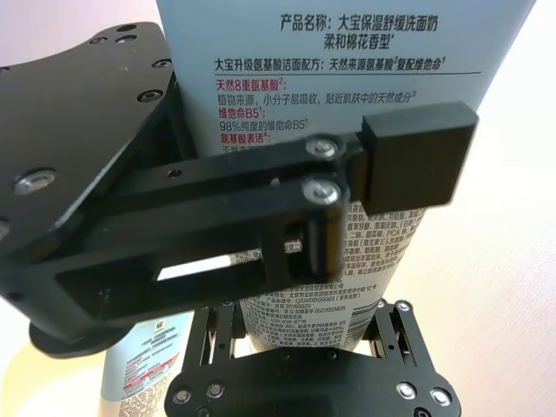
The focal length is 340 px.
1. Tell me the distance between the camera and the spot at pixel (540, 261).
28.0 cm.
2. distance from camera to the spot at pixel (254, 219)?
5.4 cm.
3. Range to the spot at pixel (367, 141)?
6.1 cm.
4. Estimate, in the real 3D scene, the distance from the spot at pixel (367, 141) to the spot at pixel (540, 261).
30.2 cm.
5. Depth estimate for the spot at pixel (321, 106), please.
6.7 cm.
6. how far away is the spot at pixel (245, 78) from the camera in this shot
6.4 cm.
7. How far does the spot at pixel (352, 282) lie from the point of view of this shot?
10.3 cm.
